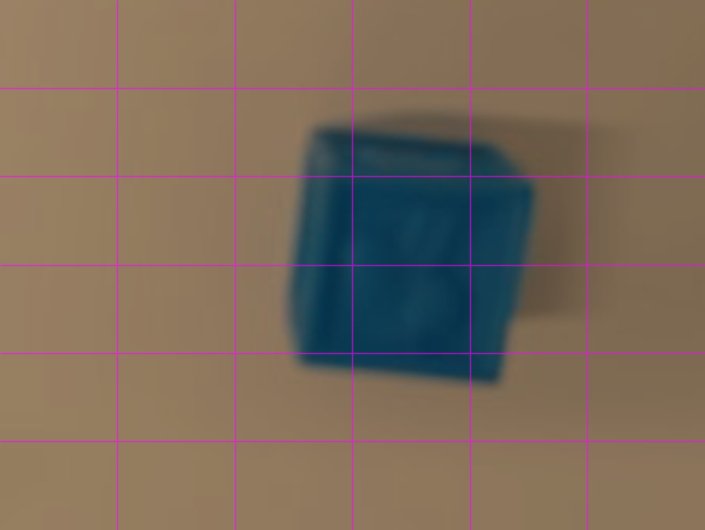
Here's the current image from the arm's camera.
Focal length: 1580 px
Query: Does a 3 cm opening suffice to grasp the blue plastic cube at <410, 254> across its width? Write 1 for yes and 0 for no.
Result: 0
